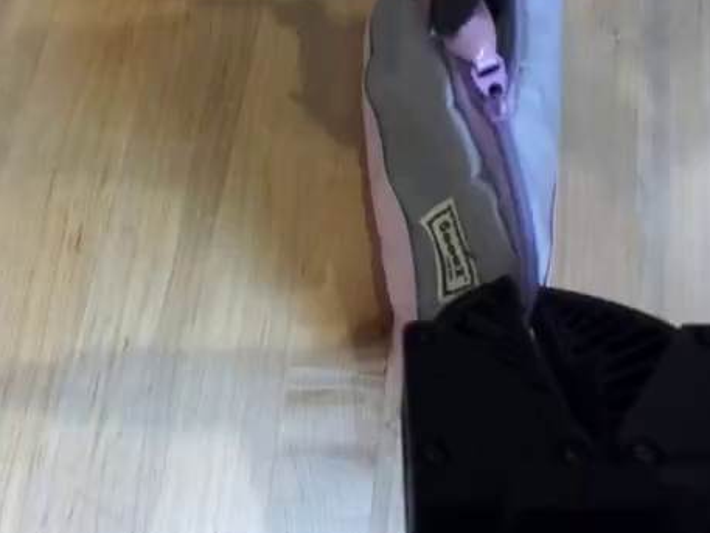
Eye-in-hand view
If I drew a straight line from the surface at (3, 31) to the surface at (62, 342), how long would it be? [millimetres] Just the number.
150
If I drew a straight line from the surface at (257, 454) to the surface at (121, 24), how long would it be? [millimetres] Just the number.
219
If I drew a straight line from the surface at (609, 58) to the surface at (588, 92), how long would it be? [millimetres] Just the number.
32
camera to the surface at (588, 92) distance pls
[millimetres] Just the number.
337
